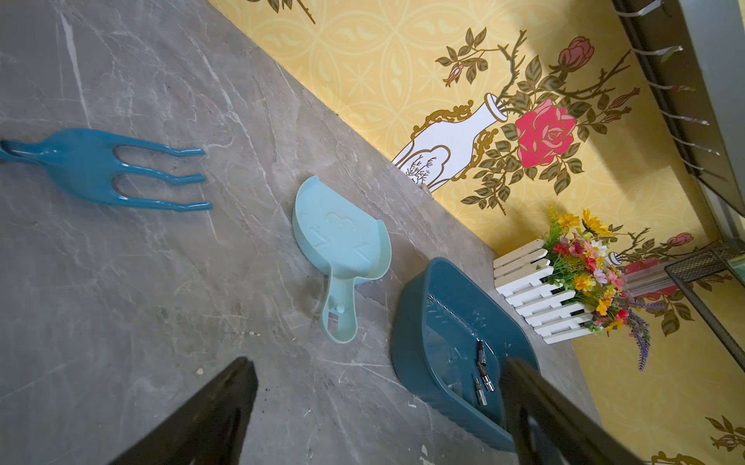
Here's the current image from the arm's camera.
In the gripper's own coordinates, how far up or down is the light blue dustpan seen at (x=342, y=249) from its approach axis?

0.090 m down.

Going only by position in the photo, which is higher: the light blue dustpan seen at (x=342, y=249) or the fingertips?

The light blue dustpan seen at (x=342, y=249).

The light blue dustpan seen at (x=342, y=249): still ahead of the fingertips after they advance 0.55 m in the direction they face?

No.

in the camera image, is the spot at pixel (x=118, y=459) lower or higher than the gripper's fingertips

Lower.

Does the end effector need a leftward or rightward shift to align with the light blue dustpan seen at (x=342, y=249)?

Left.

